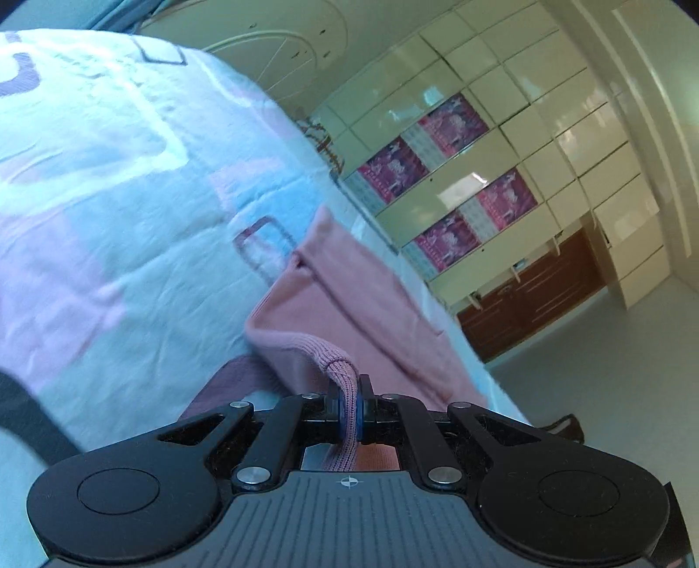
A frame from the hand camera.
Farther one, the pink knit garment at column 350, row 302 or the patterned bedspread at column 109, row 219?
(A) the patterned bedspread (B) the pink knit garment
B

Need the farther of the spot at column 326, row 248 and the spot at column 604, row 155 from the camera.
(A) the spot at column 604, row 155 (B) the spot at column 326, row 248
A

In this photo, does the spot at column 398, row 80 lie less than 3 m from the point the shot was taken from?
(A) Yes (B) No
A

